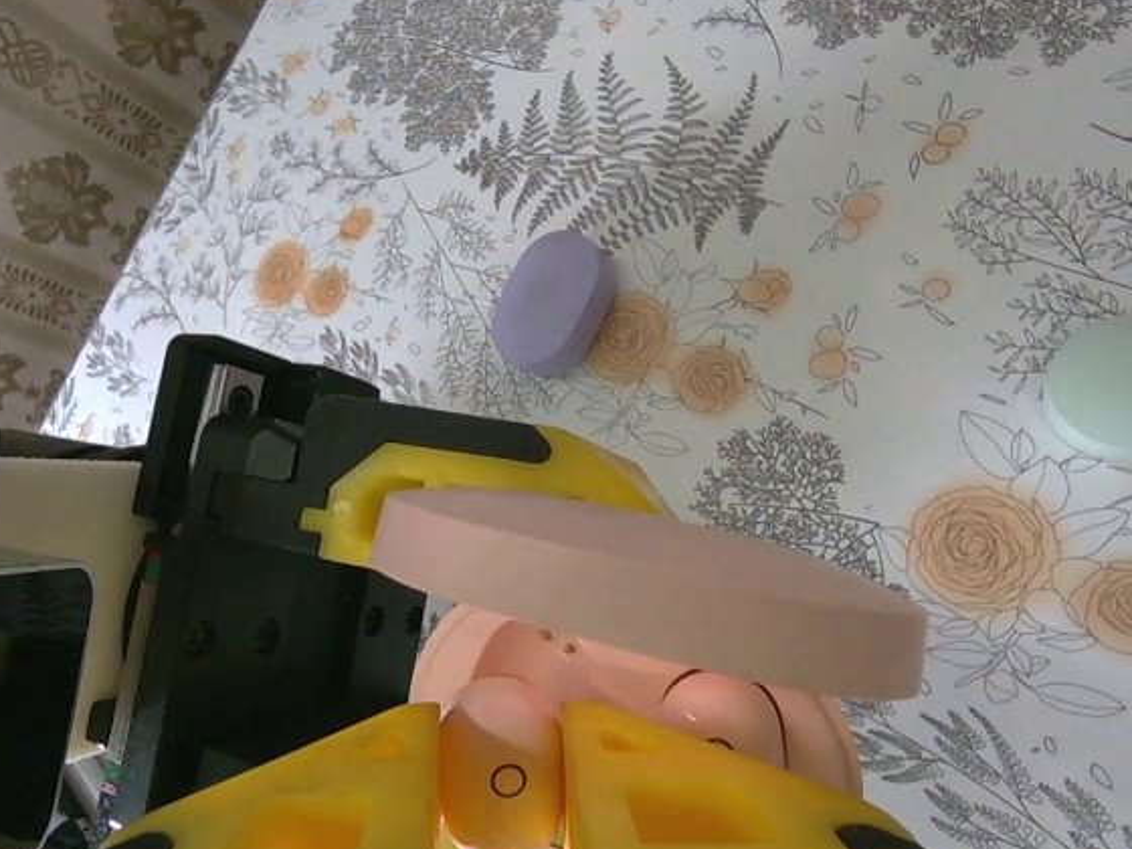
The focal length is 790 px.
[request] Would the purple pebble lead if the pink earbud seen at (500, 777) and the purple pebble got reeled in toward the camera together?
[reply] no
[request] Someone says the purple pebble is nearer to the camera than the pink earbud seen at (500, 777). Are they right?
[reply] no
